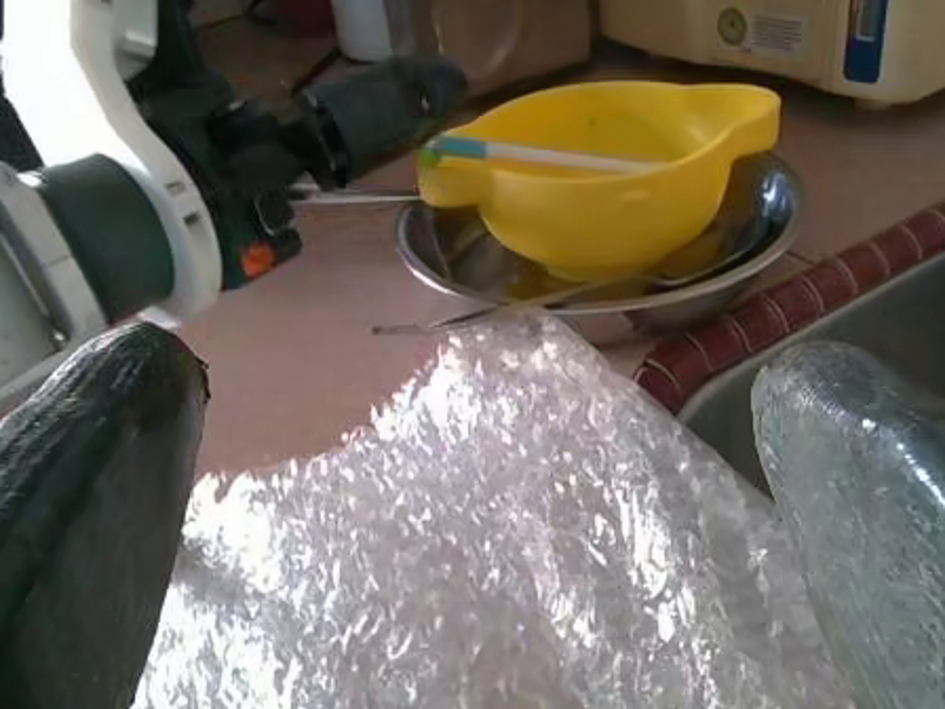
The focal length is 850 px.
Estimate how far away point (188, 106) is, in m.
0.242
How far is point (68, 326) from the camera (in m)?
0.213
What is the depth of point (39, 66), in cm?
23.1
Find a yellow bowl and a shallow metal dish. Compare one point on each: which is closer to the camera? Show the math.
Yellow bowl: pixel (585, 224), depth ≈ 30.6 cm
Shallow metal dish: pixel (450, 247), depth ≈ 36.5 cm
Comparison: 30.6 < 36.5
Closer: yellow bowl
